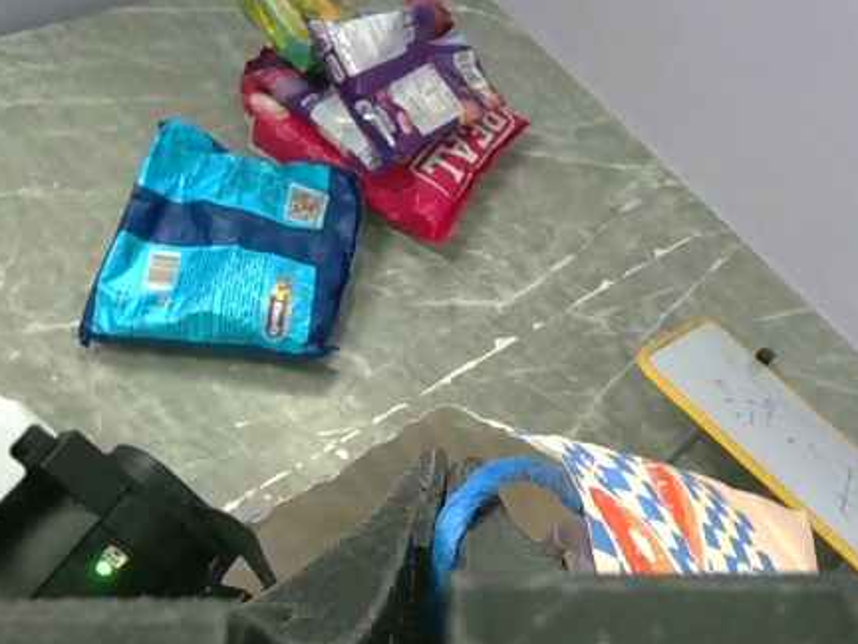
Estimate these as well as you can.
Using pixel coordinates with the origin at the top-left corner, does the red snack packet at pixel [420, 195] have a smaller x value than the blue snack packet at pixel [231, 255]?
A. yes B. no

B.

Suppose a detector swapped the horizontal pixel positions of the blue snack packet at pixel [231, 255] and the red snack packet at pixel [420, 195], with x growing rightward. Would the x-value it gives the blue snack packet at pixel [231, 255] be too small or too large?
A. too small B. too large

B.

